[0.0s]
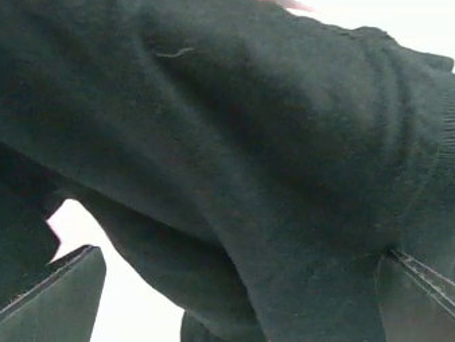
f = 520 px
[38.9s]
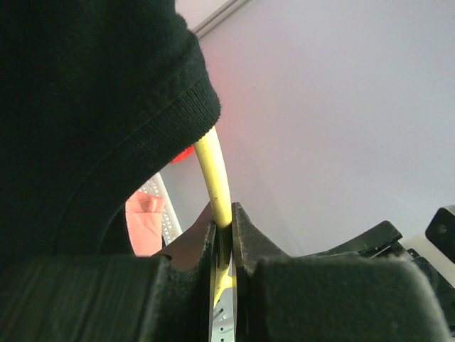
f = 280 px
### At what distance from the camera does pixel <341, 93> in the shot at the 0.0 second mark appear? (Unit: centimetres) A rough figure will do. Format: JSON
{"answer_cm": 10}

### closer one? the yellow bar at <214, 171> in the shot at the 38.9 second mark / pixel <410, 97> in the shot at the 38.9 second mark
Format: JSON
{"answer": "yellow bar at <214, 171> in the shot at the 38.9 second mark"}

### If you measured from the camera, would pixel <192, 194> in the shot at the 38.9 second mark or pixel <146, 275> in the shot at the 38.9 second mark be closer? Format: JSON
{"answer": "pixel <146, 275> in the shot at the 38.9 second mark"}

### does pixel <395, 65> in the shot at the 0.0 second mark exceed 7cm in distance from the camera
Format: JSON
{"answer": true}

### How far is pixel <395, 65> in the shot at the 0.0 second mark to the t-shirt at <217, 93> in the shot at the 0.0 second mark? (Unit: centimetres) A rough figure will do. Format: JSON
{"answer_cm": 4}

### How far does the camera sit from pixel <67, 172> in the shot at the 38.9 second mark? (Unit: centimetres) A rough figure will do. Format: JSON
{"answer_cm": 9}

